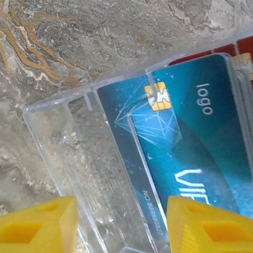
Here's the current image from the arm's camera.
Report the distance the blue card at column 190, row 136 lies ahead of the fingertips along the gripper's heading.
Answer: Around 0.012 meters.
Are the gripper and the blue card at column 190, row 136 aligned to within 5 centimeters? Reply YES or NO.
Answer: YES.
